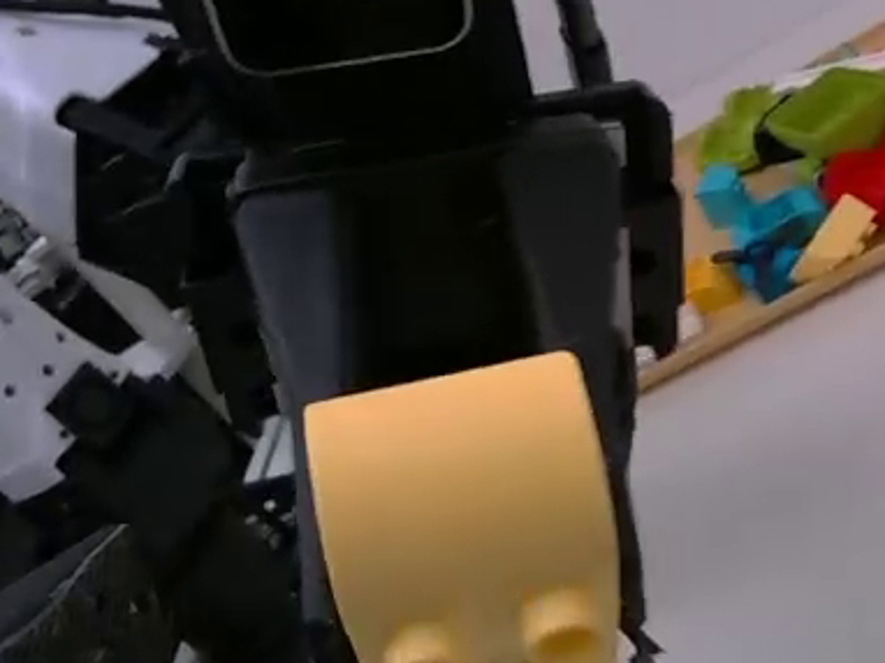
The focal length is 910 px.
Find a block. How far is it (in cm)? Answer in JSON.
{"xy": [466, 529], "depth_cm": 10.1}
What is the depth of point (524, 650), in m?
0.107
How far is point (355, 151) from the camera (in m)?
0.170
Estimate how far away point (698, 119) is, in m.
0.795
